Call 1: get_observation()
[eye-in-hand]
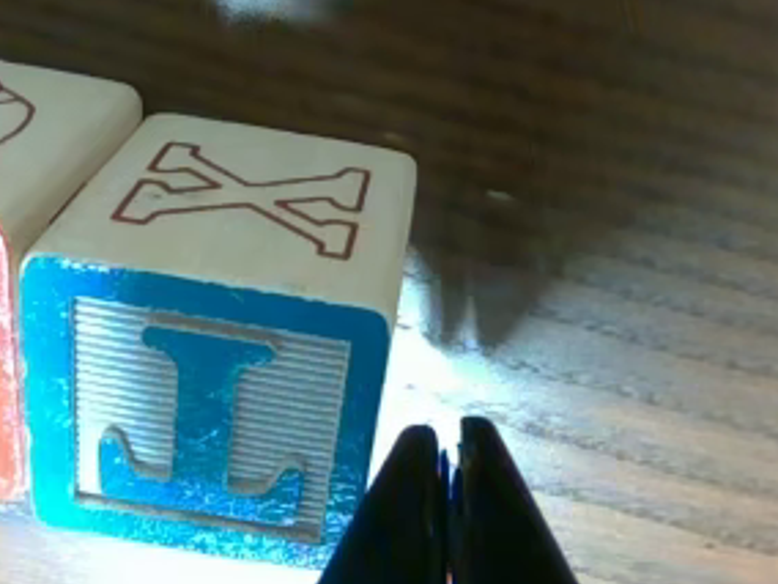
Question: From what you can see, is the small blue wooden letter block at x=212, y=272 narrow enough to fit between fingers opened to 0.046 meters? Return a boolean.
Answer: true

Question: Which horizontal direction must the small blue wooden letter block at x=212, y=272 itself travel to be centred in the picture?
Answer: right

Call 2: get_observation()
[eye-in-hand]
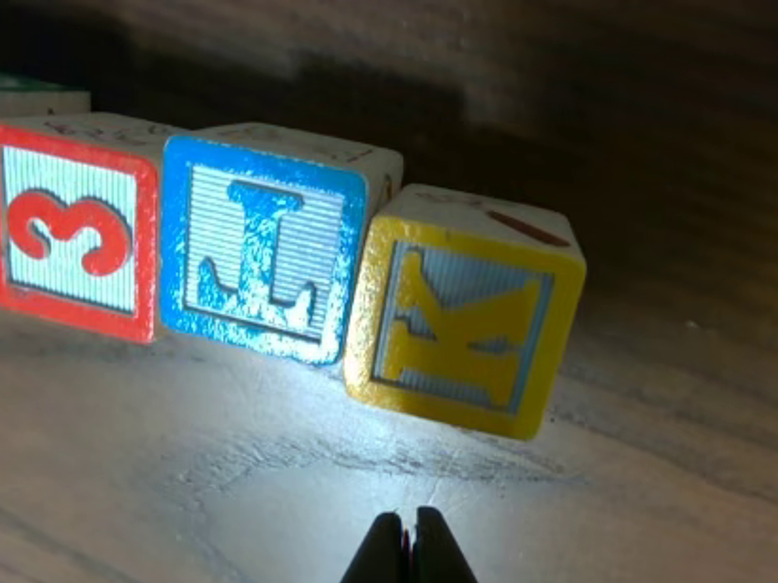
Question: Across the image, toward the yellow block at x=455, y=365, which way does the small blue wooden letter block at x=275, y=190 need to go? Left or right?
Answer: right

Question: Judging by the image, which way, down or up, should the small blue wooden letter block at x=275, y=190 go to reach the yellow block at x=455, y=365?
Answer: down

